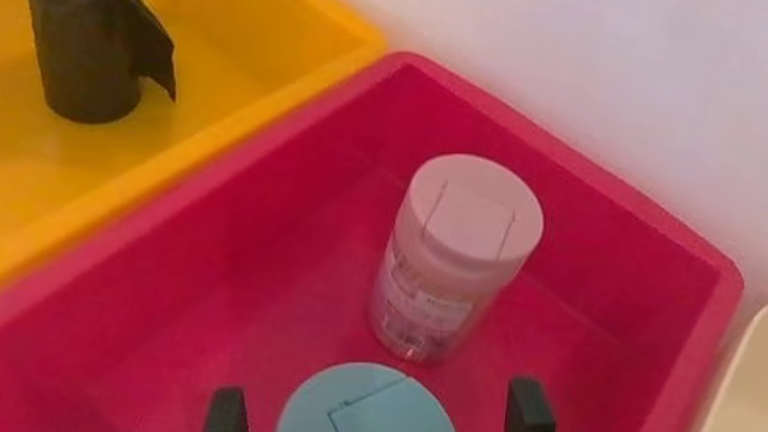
object length the pink-lidded jar: 9cm
the pink-lidded jar - width: 4cm
